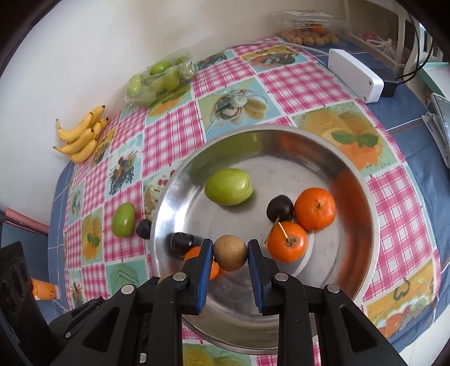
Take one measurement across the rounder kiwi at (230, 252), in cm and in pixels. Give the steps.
Actual size ≈ 2.7 cm
Opposite edges: (230, 234), (230, 271)
Apparent size = 271 - 234 = 37 px
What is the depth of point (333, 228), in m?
0.151
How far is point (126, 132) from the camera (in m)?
0.343
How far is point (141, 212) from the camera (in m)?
0.246
